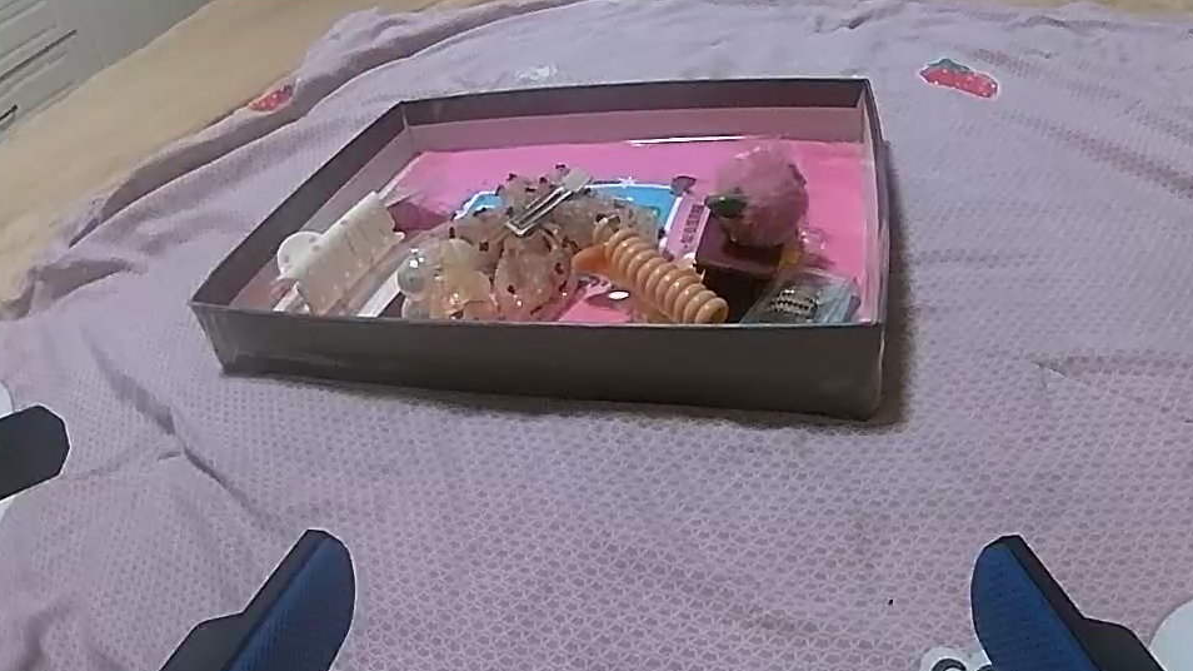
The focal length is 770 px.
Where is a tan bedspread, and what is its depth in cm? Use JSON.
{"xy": [151, 109], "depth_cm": 81.1}
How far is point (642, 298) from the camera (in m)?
0.299
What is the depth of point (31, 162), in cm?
77.8
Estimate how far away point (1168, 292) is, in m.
0.282
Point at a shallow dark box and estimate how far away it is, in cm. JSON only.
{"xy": [769, 363], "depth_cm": 25.7}
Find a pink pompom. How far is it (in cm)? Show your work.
Pixel: (763, 194)
Opposite edges: (732, 160), (791, 238)
Size in pixels = sqrt((791 - 732)**2 + (238 - 160)**2) = 98 px
Physical size ~ 3.7 cm
Distance from the camera = focal length * physical size / size in pixels = 770 * 3.7 / 98 = 29.1 cm
